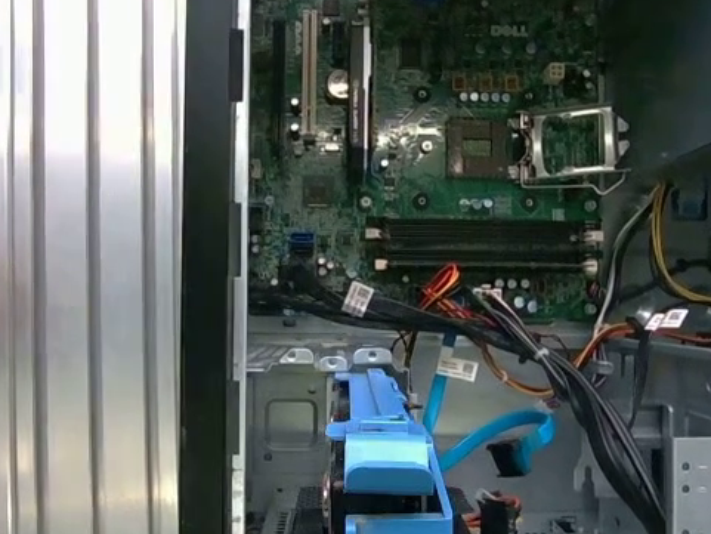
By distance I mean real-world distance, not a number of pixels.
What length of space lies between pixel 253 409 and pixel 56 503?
6.22 inches

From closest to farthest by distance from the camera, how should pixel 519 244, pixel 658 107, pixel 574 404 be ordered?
pixel 574 404 → pixel 658 107 → pixel 519 244

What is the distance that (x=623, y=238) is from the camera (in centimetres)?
41.0

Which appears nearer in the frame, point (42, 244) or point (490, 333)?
point (490, 333)

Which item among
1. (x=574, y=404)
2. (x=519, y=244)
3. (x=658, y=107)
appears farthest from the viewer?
(x=519, y=244)

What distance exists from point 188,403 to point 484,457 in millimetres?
253

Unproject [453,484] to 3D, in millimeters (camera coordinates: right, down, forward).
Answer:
(70, 155, 415)

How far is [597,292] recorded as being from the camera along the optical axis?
0.409 m

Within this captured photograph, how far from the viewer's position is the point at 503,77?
41.7 cm

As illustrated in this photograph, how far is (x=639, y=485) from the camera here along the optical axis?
29.7 centimetres

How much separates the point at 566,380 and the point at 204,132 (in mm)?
240

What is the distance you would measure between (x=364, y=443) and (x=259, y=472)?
1.018ft

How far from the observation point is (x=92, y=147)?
42.1cm

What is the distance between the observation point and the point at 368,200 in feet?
1.333

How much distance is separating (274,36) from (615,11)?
0.237m

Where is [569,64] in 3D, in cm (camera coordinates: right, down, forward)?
(15.0, -14.2, 41.9)

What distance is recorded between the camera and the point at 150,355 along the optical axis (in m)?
0.418

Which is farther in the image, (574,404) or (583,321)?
(583,321)

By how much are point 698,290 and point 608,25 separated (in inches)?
7.81

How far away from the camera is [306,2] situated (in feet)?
1.360

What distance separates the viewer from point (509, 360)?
417mm

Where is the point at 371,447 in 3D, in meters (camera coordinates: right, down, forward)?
(0.003, 0.038, 0.121)

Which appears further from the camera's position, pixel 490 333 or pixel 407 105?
pixel 407 105
